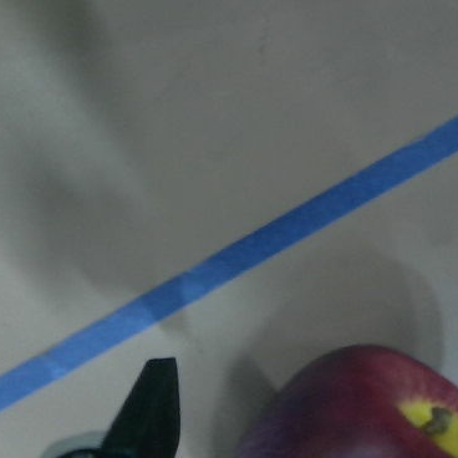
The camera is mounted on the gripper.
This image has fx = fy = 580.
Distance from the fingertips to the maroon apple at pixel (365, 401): 1 centimetre.
